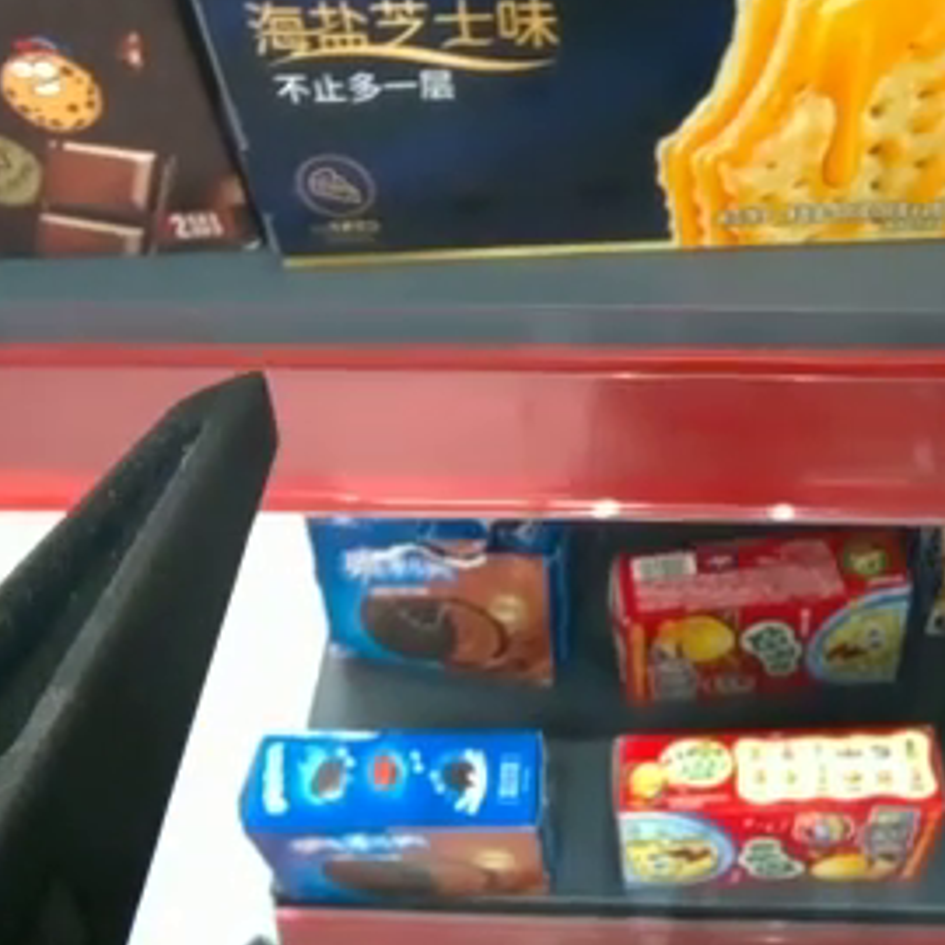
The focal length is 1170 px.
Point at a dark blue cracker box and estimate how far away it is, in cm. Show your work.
Pixel: (390, 813)
Opposite edges: (243, 817), (544, 817)
Apparent size = 544 - 243 = 301 px
Physical size: about 13.4 cm
Distance from the camera = focal length * physical size / apparent size = 1170 * 13.4 / 301 = 52.1 cm
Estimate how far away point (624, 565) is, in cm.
58.4
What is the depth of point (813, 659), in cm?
60.0
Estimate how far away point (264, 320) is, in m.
0.263
